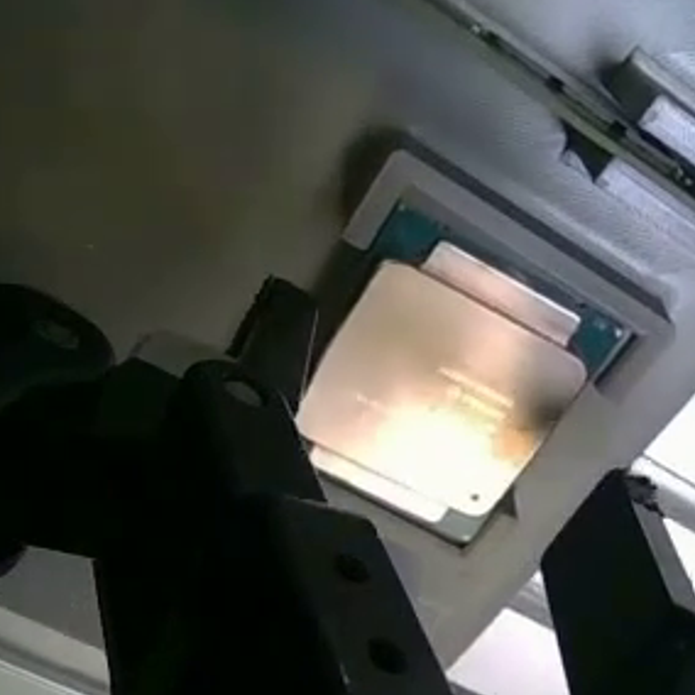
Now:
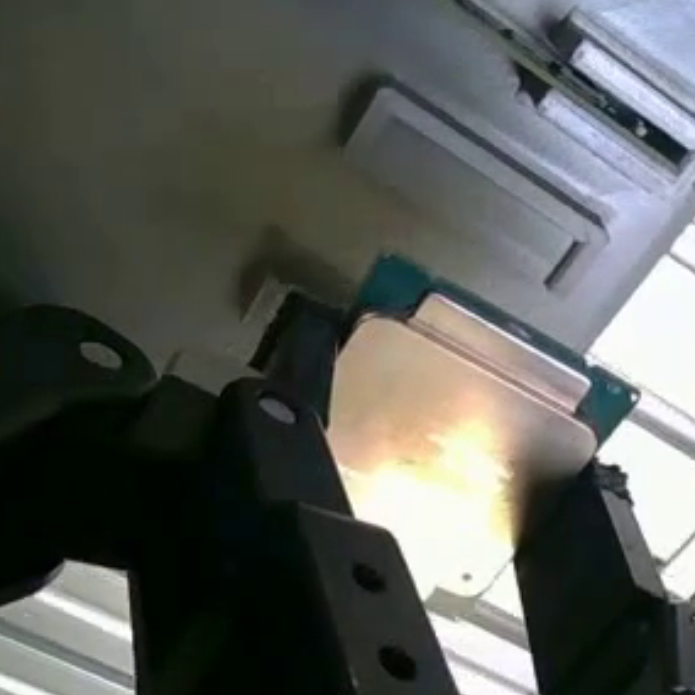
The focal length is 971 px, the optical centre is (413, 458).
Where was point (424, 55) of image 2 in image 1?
[447, 107]
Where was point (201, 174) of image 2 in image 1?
[171, 252]
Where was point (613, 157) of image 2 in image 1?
[687, 238]
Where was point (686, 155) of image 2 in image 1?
out of view
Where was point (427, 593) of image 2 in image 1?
out of view
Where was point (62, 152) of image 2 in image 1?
out of view
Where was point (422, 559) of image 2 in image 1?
out of view
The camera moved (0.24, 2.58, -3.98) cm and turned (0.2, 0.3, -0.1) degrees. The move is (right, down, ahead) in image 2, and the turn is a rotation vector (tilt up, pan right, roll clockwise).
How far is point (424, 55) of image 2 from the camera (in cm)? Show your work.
Same point in image 1: (447, 107)
Lens distortion: small
With the camera's turn undone = (447, 107) rotated by (-0.2, -0.3, 0.1) degrees = (442, 111)
Disparity in y = 111 - 55 = 56 px
Pixels from centre = 111 - 458 = -347 px
Depth = (focal length * move down - pixels from centre * move ahead) / disparity = (971 * 2.58 - (-347) * (-3.98)) / 56 = (2505.18 - 1381.06) / 56 = 1124.12 / 56 = 20.1 cm
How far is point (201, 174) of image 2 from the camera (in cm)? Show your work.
Same point in image 1: (171, 252)
Lens distortion: small
With the camera's turn undone = (171, 252) rotated by (-0.2, -0.3, 0.1) degrees = (166, 255)
Disparity in y = 255 - 174 = 81 px
Pixels from centre = 255 - 458 = -203 px
Depth = (focal length * move down - pixels from centre * move ahead) / disparity = (971 * 2.58 - (-203) * (-3.98)) / 81 = (2505.18 - 807.94) / 81 = 1697.24 / 81 = 21.0 cm
